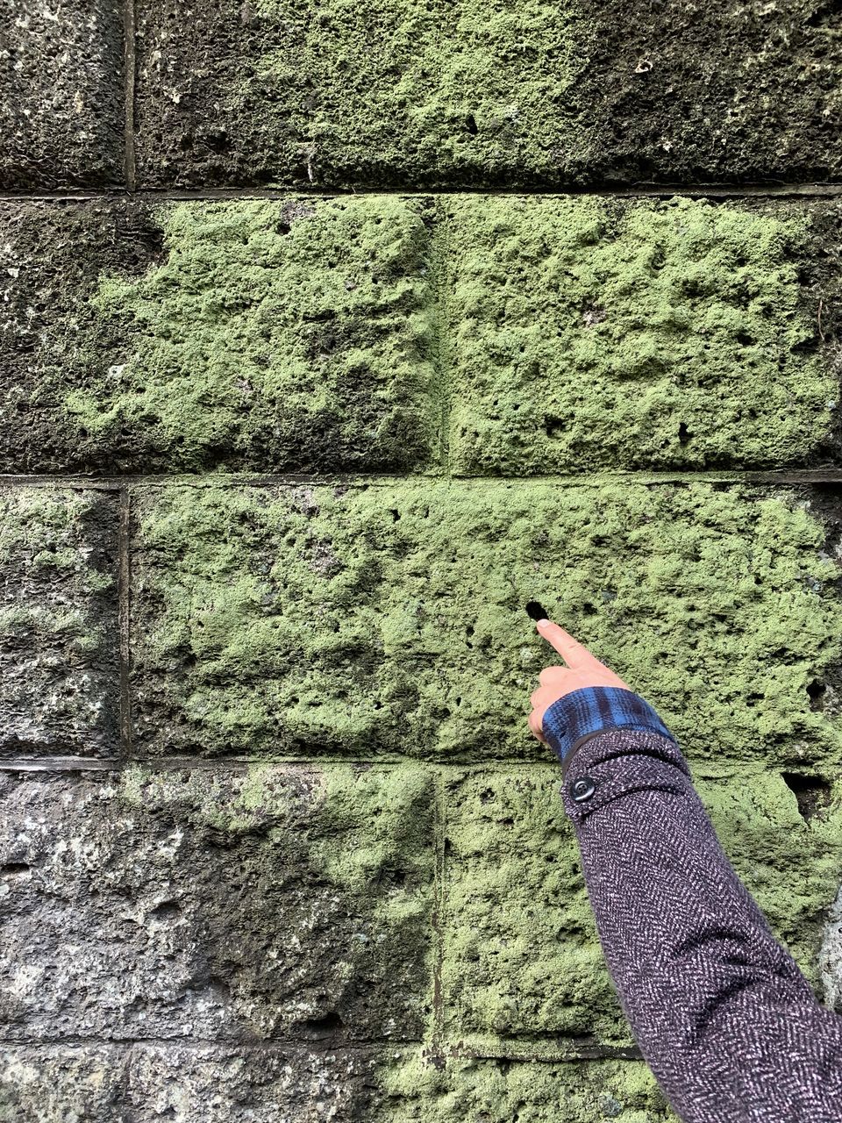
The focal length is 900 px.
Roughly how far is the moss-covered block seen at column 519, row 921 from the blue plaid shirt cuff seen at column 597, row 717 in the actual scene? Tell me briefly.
Around 22.0 cm.
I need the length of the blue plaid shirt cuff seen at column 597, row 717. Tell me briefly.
I'd guess 9.3 cm.
